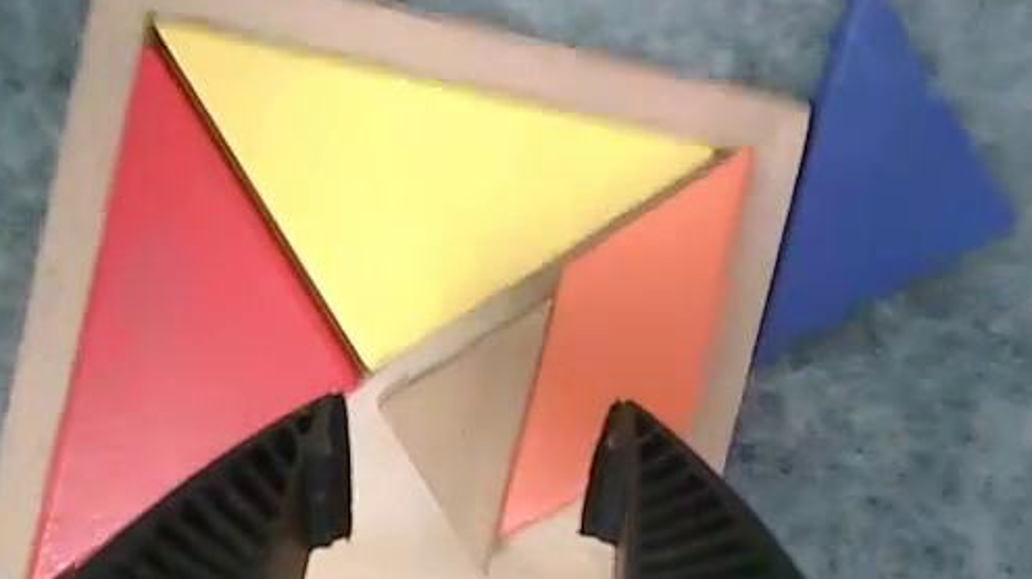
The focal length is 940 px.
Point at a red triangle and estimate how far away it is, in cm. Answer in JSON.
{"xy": [180, 330], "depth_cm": 16.4}
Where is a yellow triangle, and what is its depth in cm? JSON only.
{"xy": [409, 175], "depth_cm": 16.0}
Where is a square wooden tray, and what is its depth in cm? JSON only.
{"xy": [115, 32], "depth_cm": 16.4}
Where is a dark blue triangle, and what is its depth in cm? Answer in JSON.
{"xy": [878, 186], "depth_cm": 15.6}
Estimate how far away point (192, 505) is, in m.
0.102
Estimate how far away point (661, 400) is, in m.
0.159
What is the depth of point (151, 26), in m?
0.164
